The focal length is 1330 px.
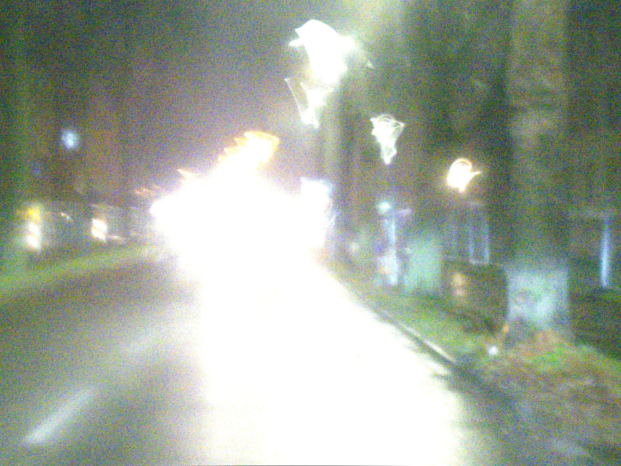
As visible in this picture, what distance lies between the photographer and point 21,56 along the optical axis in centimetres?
2964

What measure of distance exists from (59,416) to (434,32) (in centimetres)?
1479

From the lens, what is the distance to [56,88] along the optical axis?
2971 cm

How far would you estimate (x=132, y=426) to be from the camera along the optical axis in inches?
368

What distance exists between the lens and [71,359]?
45.0 feet

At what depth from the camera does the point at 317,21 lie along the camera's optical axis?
46826 mm

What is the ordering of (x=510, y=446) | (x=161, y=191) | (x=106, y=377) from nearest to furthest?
(x=510, y=446) → (x=106, y=377) → (x=161, y=191)

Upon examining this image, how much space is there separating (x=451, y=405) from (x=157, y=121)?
2133 inches

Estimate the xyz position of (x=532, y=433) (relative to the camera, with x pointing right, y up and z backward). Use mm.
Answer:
(1603, -1441, -9646)

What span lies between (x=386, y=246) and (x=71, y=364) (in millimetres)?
22854

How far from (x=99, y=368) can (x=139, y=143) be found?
43.5 m

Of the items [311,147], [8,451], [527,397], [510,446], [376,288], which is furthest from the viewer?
[311,147]

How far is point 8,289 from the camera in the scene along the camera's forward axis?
25.6 metres

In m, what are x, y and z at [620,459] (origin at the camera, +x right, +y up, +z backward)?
(1.95, -1.41, -8.41)

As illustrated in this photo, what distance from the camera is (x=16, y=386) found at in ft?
37.8

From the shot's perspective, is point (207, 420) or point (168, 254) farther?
point (168, 254)

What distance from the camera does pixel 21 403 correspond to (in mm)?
10375

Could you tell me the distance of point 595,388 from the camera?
10775 mm

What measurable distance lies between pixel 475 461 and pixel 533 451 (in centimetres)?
45

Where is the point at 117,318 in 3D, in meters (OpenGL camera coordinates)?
(-2.85, -1.25, -19.59)

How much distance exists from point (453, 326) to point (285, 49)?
1758 inches

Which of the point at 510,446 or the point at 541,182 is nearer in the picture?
the point at 510,446

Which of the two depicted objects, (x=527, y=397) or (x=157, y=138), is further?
(x=157, y=138)
